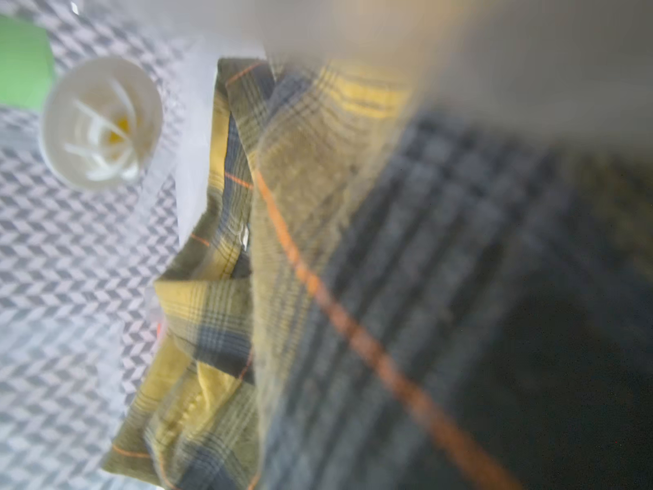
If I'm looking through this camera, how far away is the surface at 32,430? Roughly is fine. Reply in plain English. It's 498 mm away.
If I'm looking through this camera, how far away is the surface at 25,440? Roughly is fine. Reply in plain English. It's 490 mm away.
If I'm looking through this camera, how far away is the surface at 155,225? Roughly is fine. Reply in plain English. It's 686 mm away.
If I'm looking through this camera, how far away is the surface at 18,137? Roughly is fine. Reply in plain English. It's 547 mm away.
